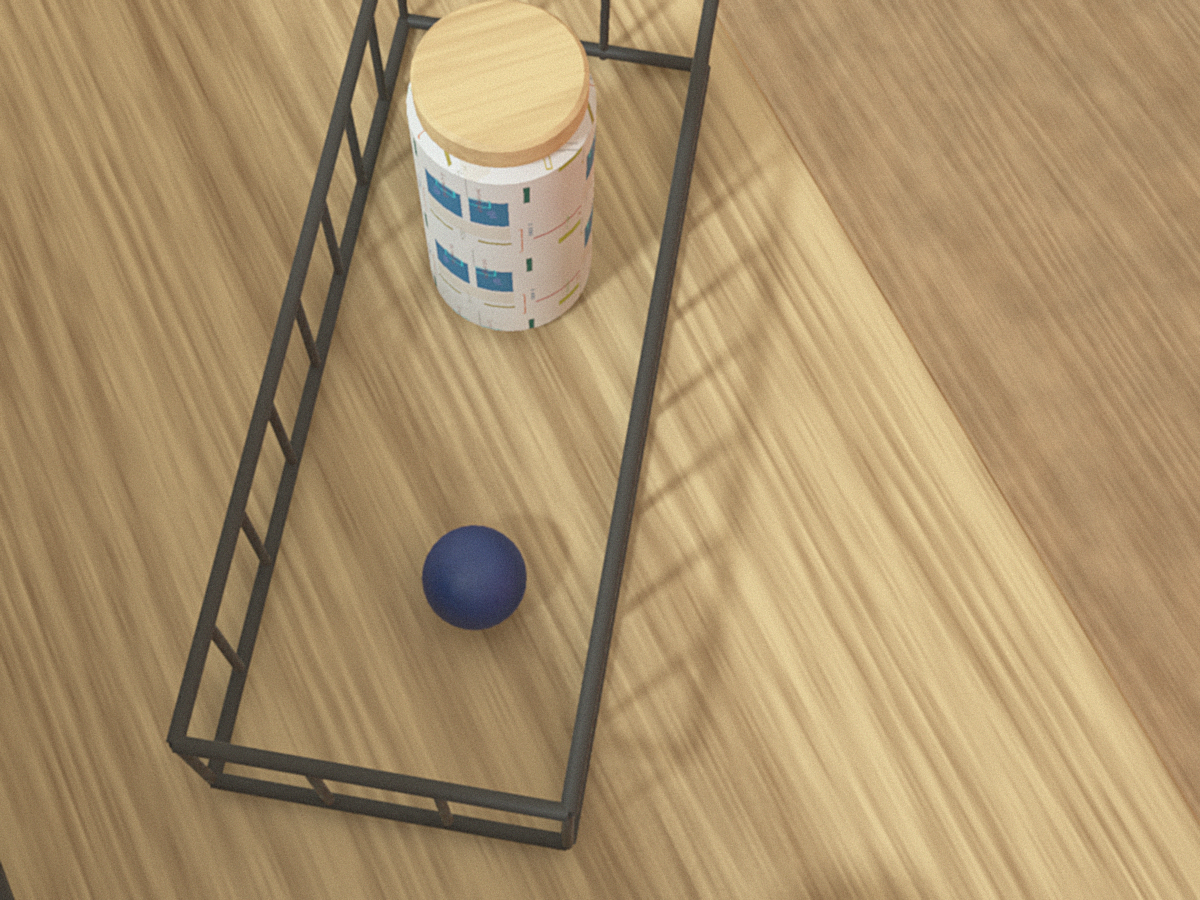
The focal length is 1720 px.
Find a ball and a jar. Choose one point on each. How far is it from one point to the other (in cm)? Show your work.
Ball: pixel (474, 577), depth ≈ 67.9 cm
Jar: pixel (504, 161), depth ≈ 62.9 cm
Gap across the image ≈ 15.7 cm
Depth gap = 67.9 - 62.9 = 5.0 cm
Distance = √(gap across the image² + depth gap²) = √(15.7² + 5.0²) = 16.5 cm
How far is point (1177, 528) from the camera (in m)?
1.63
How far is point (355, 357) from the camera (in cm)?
75.8
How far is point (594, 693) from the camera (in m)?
0.63
